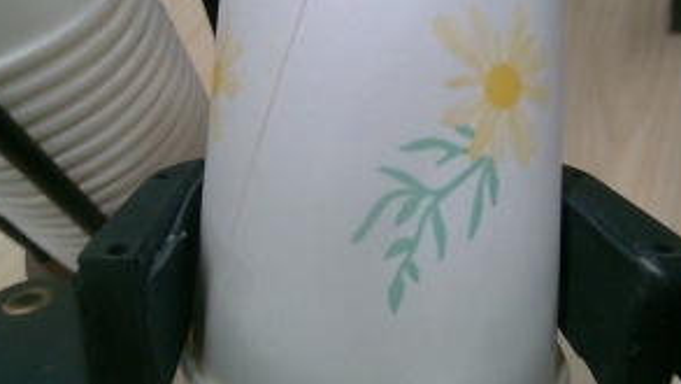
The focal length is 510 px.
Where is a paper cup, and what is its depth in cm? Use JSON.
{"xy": [375, 336], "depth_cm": 6.0}
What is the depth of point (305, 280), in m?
0.061
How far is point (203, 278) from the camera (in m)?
0.074
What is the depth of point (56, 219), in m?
0.137
